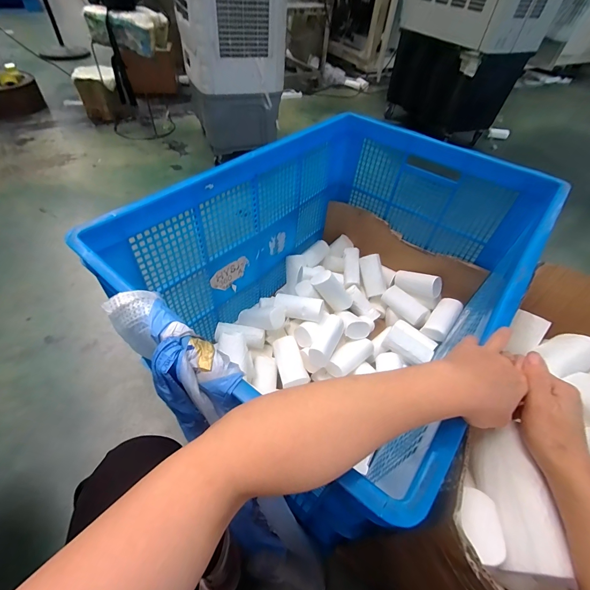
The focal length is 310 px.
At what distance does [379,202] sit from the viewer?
95.1cm

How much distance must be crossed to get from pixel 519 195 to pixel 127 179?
4.900 ft

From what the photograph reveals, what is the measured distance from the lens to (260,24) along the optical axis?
1292mm

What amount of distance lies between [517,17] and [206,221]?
6.186 feet

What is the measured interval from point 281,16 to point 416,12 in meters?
1.05

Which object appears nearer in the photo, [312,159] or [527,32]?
[312,159]

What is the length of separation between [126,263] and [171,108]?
6.866 ft

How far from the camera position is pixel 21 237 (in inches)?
43.76

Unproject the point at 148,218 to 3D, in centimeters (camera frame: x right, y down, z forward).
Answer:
(-24.9, -12.9, 52.5)

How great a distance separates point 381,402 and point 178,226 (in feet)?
1.60

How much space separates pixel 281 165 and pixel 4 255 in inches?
40.57

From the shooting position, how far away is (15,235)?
3.692ft

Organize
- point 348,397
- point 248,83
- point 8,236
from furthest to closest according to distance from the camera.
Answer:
point 248,83 > point 8,236 > point 348,397

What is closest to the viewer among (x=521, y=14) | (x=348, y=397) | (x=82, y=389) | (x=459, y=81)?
(x=348, y=397)

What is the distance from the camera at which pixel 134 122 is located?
1909 mm

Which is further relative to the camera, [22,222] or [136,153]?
[136,153]

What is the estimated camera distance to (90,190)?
4.532ft

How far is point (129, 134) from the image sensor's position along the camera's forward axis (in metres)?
1.82

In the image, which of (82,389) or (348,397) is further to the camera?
(82,389)

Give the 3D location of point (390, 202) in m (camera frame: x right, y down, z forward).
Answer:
(0.276, -0.269, 0.930)

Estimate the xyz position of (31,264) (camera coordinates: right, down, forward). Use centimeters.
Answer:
(-88.9, -10.2, 102.6)

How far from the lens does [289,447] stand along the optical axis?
0.729 feet

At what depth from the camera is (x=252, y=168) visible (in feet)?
2.20
